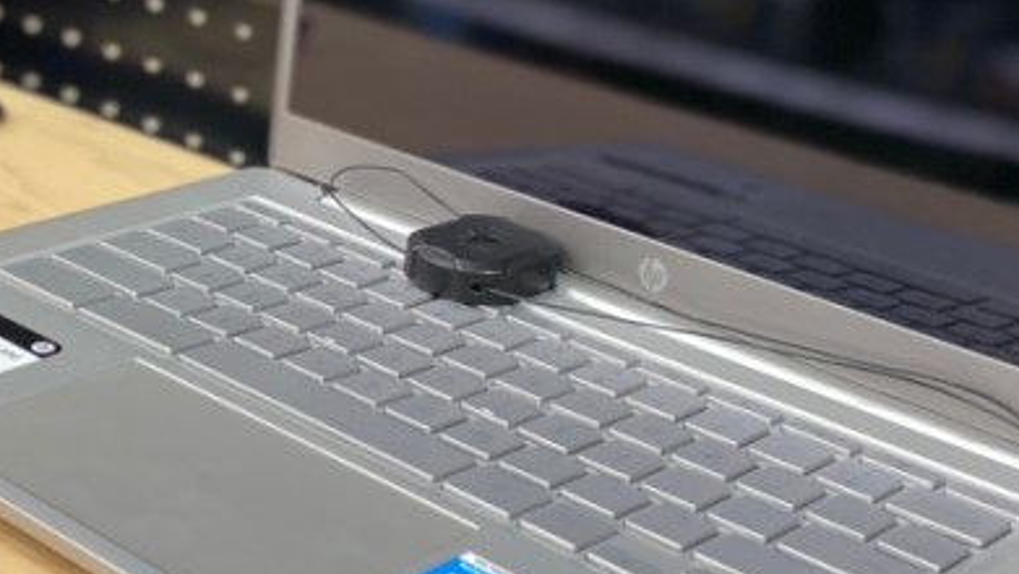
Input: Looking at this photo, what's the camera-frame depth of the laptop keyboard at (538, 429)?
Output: The depth is 74.9 cm.
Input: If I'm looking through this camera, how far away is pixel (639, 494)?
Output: 71.4 cm.
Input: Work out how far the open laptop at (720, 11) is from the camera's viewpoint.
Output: I'd estimate 78.4 cm.
